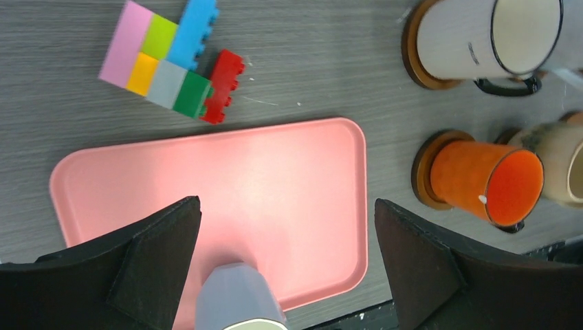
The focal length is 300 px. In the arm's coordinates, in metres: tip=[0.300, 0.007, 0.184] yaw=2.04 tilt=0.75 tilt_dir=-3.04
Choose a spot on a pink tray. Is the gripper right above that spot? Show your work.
Pink tray: pixel (276, 177)
Spot straight below the gripper: (237, 155)
Error right in the picture: about 0.042 m
Error up in the picture: about -0.026 m
Picture right, in the arm's axes = (cos(yaw), sin(yaw)) = (cos(2.04), sin(2.04)) = (-0.452, 0.892)
Picture up, in the arm's axes = (-sin(yaw), cos(yaw)) = (-0.892, -0.452)
Move = error right * picture right + error up * picture up = 0.042 * (-0.452, 0.892) + (-0.026) * (-0.892, -0.452) = (0.004, 0.049) m
Target = tip + move = (0.300, 0.007) + (0.004, 0.049) = (0.304, 0.056) m
Distance to move = sqrt(0.004^2 + 0.049^2) = 0.049 m
Lined up (within 0.02 m)? 0.049 >= 0.02, so no
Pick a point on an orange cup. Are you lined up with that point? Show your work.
Orange cup: pixel (487, 175)
Spot straight below the gripper: (237, 155)
Error right in the picture: about 0.242 m
Error up in the picture: about -0.020 m
Picture right, in the arm's axes = (cos(yaw), sin(yaw)) = (cos(2.04), sin(2.04)) = (-0.452, 0.892)
Picture up, in the arm's axes = (-sin(yaw), cos(yaw)) = (-0.892, -0.452)
Move = error right * picture right + error up * picture up = 0.242 * (-0.452, 0.892) + (-0.020) * (-0.892, -0.452) = (-0.092, 0.225) m
Target = tip + move = (0.300, 0.007) + (-0.092, 0.225) = (0.208, 0.232) m
Distance to move = sqrt((-0.092)^2 + 0.225^2) = 0.243 m
Lined up (within 0.02 m)? 0.243 >= 0.02, so no
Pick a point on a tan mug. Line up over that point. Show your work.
Tan mug: pixel (553, 139)
Spot straight below the gripper: (237, 155)
Error right in the picture: about 0.370 m
Error up in the picture: about 0.013 m
Picture right, in the arm's axes = (cos(yaw), sin(yaw)) = (cos(2.04), sin(2.04)) = (-0.452, 0.892)
Picture up, in the arm's axes = (-sin(yaw), cos(yaw)) = (-0.892, -0.452)
Move = error right * picture right + error up * picture up = 0.370 * (-0.452, 0.892) + 0.013 * (-0.892, -0.452) = (-0.179, 0.324) m
Target = tip + move = (0.300, 0.007) + (-0.179, 0.324) = (0.121, 0.331) m
Distance to move = sqrt((-0.179)^2 + 0.324^2) = 0.370 m
Already lined up (within 0.02 m)? 0.370 >= 0.02, so no
